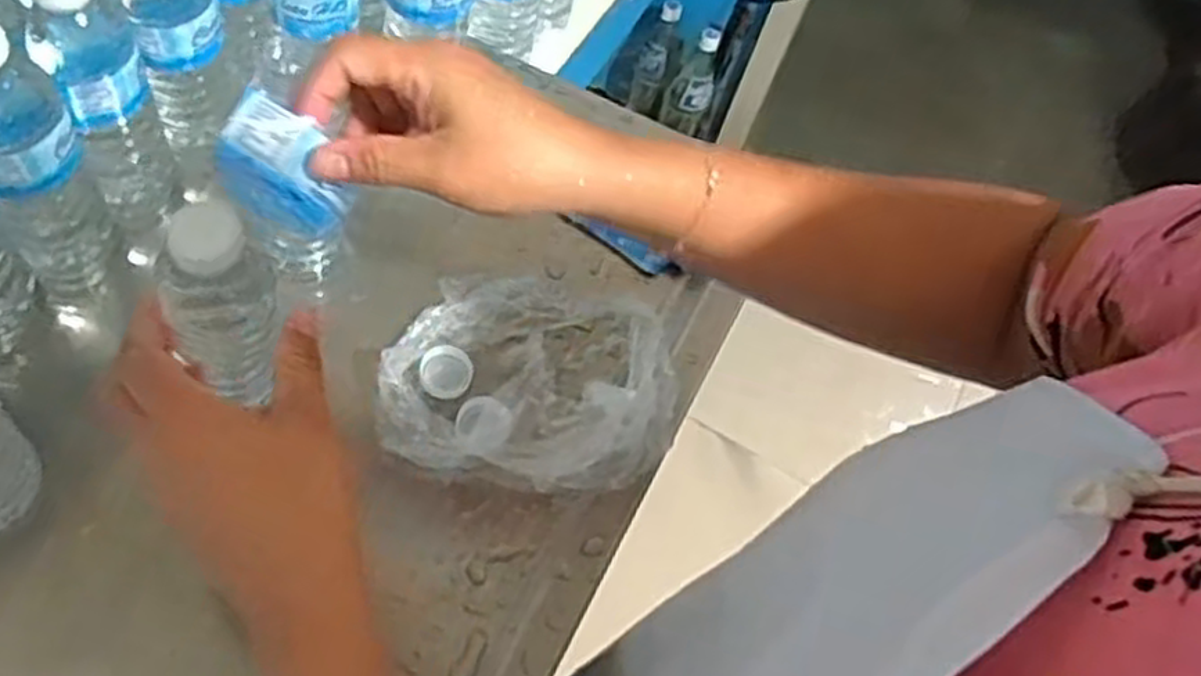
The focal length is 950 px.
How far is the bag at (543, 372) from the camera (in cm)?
56.2
